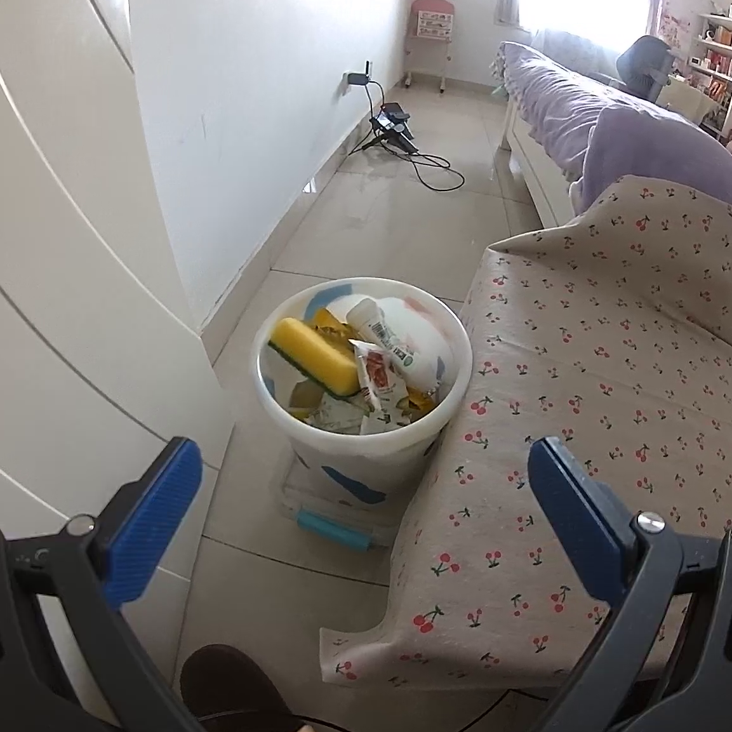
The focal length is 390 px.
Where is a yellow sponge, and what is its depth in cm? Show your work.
Position in the image: (318, 358)
Edges: (275, 326), (359, 388)
Span in the image = sqrt((359 - 275)^2 + (388 - 326)^2) = 104 px
True span ≈ 9.3 cm
Distance from the camera = focal length * true span / span in the image = 390 * 9.3 / 104 = 34.9 cm
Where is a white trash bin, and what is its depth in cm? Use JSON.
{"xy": [357, 472], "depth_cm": 32.2}
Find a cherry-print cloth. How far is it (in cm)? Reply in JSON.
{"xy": [632, 332], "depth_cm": 34.9}
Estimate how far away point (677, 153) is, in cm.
30.4
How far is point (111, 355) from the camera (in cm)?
27.7
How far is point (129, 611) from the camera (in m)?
0.276
